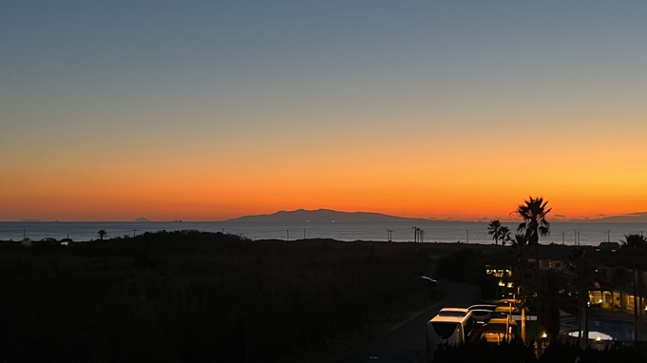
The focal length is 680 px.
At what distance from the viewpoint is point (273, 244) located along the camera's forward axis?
79562 mm

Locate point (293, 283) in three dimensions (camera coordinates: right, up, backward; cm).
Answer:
(-129, -432, -2861)

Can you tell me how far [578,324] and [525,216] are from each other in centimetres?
649

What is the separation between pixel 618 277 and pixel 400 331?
606 inches

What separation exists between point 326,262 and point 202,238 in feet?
81.4

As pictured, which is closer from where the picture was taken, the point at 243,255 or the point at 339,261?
the point at 339,261

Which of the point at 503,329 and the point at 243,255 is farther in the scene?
the point at 243,255

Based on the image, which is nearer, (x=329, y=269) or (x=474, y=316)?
(x=474, y=316)

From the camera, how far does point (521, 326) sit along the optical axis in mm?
27625

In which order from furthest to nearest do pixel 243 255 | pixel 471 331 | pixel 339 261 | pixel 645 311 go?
1. pixel 243 255
2. pixel 339 261
3. pixel 645 311
4. pixel 471 331

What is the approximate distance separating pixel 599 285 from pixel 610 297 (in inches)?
40.2

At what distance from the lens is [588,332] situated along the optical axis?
78.0 feet

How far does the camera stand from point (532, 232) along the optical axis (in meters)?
30.4

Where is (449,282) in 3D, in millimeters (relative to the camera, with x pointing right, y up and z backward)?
(12286, -9838, -65688)

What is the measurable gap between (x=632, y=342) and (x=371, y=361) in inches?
310

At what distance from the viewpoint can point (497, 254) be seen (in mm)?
60250

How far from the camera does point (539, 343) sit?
21.9 m

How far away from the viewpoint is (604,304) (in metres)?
38.8

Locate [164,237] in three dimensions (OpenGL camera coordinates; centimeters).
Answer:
(-1516, -531, -6456)

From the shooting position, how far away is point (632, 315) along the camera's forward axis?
3494cm

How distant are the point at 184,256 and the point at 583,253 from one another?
92.5ft

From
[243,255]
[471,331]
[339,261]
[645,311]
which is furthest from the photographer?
[243,255]

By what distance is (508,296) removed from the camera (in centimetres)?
4809
